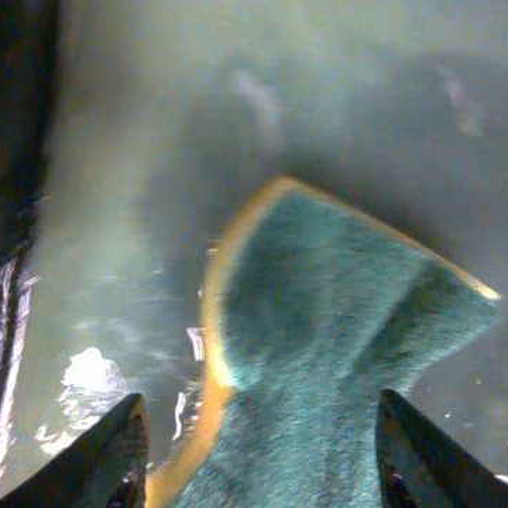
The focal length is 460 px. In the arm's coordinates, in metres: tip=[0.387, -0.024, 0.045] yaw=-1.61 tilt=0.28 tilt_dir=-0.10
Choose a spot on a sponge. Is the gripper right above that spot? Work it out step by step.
Sponge: at (335, 339)
Spot straight below the gripper: (259, 338)
Error right in the picture ~ 0.024 m
Error up in the picture ~ 0.000 m
Picture right, in the arm's axes = (cos(yaw), sin(yaw)) = (cos(-1.61), sin(-1.61)) = (-0.039, -0.999)
Picture up, in the arm's axes = (-sin(yaw), cos(yaw)) = (0.999, -0.039)
Move = error right * picture right + error up * picture up = 0.024 * (-0.039, -0.999) + 0.000 * (0.999, -0.039) = (-0.001, -0.024) m
New position = tip + move = (0.387, -0.024) + (-0.001, -0.024) = (0.386, -0.048) m
Length of the move = sqrt((-0.001)**2 + (-0.024)**2) = 0.024 m
Lined up (within 0.02 m)? 0.024 >= 0.02, so no
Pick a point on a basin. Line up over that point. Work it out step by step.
Basin: at (377, 115)
Spot straight below the gripper: (259, 338)
Error right in the picture ~ 0.035 m
Error up in the picture ~ 0.067 m
Picture right, in the arm's axes = (cos(yaw), sin(yaw)) = (cos(-1.61), sin(-1.61)) = (-0.039, -0.999)
Picture up, in the arm's axes = (-sin(yaw), cos(yaw)) = (0.999, -0.039)
Move = error right * picture right + error up * picture up = 0.035 * (-0.039, -0.999) + 0.067 * (0.999, -0.039) = (0.066, -0.038) m
New position = tip + move = (0.387, -0.024) + (0.066, -0.038) = (0.453, -0.062) m
Length of the move = sqrt(0.066**2 + (-0.038)**2) = 0.076 m
Already lined up (within 0.02 m)? 0.076 >= 0.02, so no
